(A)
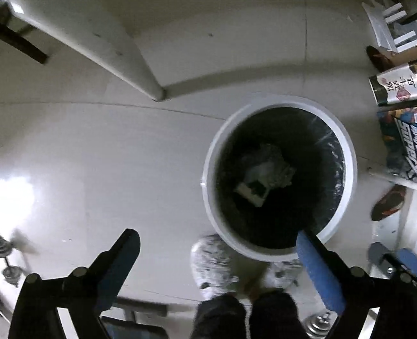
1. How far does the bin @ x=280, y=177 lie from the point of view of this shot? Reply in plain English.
The distance between the lens and the bin @ x=280, y=177 is 449 mm.
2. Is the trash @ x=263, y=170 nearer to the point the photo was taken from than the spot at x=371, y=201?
yes
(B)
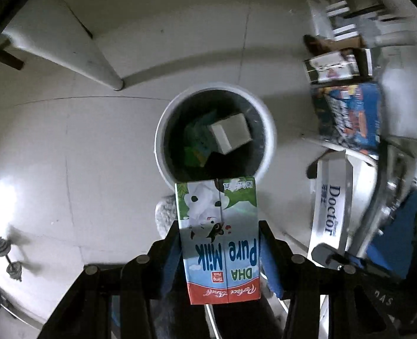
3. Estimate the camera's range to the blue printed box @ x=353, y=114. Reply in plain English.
The camera is separated from the blue printed box @ x=353, y=114 by 482 mm.
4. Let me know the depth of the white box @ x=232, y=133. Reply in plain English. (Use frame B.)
Looking through the camera, the white box @ x=232, y=133 is about 407 mm away.
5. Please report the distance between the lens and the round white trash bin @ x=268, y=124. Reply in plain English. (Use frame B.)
The distance from the camera to the round white trash bin @ x=268, y=124 is 360 mm.
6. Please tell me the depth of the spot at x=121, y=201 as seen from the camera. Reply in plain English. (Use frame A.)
From the lens, the spot at x=121, y=201 is about 541 mm away.
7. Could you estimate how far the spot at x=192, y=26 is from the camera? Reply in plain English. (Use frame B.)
The depth of the spot at x=192, y=26 is 503 mm.
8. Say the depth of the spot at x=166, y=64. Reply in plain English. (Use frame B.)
In camera coordinates, the spot at x=166, y=64 has a depth of 524 mm.
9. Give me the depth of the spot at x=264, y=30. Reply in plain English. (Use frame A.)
The image puts the spot at x=264, y=30 at a depth of 493 mm.
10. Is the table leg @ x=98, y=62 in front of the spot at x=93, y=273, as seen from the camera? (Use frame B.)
no
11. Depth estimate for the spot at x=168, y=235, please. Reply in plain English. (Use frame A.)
The spot at x=168, y=235 appears at a camera distance of 548 mm.
